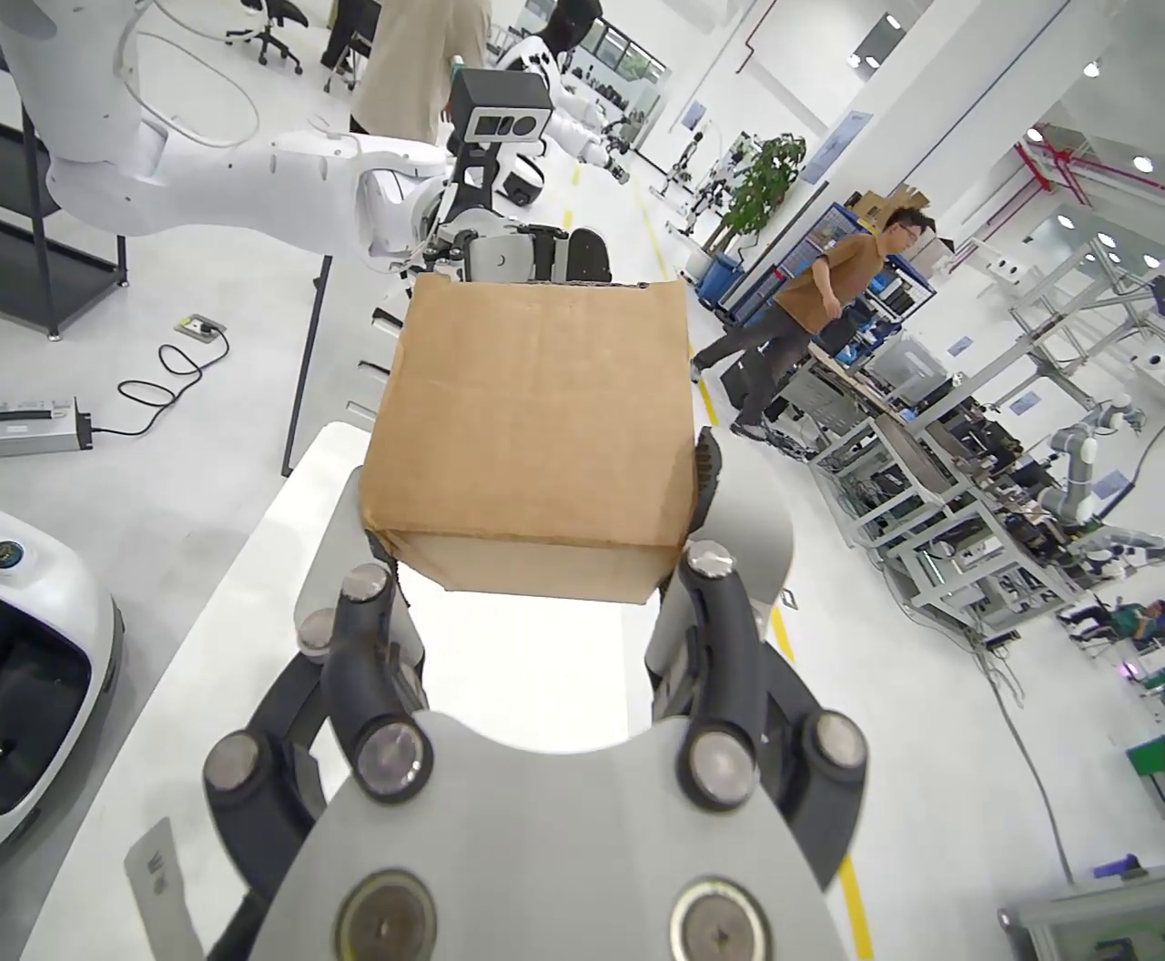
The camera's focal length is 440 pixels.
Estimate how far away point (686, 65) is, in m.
5.272
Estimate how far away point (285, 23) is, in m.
3.856
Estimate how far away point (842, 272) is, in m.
2.813
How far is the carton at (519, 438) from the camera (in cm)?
10.8
